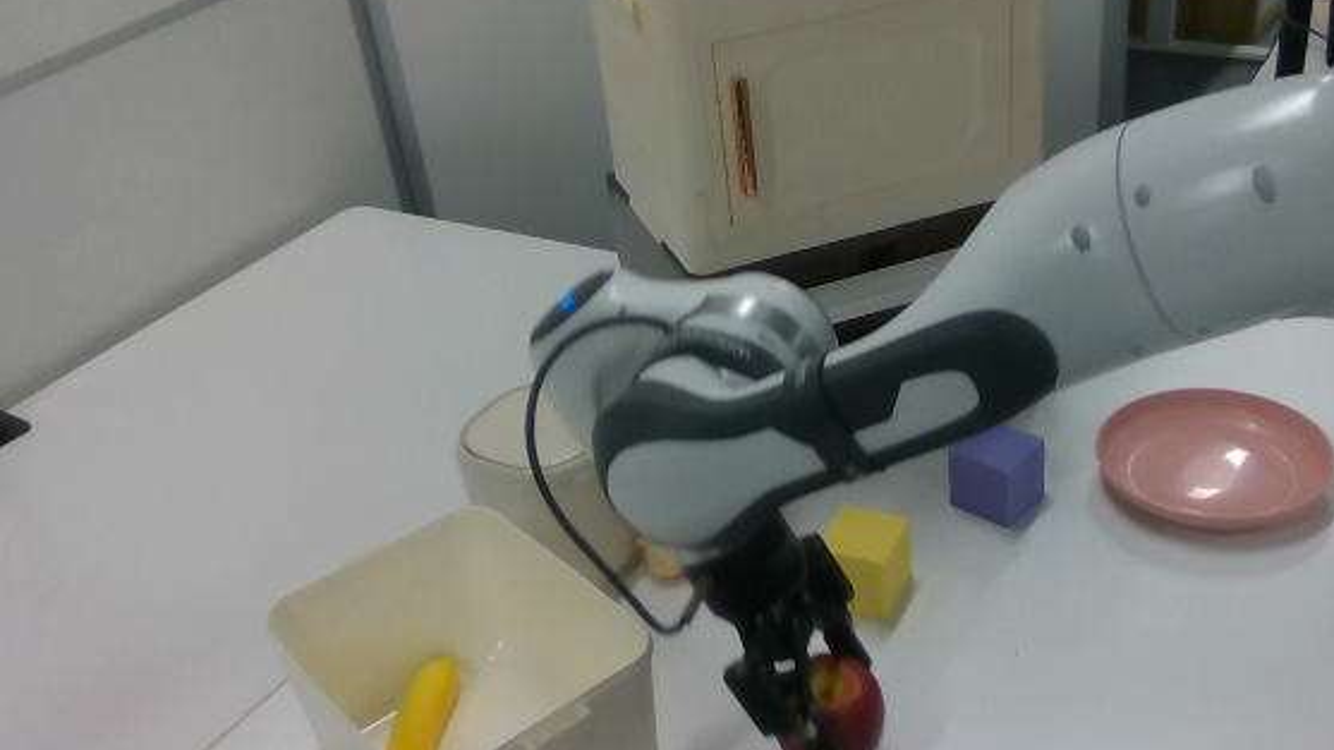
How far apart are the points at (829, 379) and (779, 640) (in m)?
0.291
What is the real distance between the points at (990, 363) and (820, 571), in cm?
37.4
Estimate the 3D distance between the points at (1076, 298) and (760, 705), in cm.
37.6
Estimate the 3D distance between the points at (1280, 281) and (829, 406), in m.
0.210
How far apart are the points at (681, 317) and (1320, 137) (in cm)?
35.6
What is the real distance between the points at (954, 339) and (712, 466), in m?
0.142
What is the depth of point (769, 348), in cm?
78.6
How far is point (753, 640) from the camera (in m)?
0.930
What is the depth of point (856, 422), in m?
0.697
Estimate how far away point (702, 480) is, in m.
0.731
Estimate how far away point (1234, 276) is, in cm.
63.3
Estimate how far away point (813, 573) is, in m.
1.010
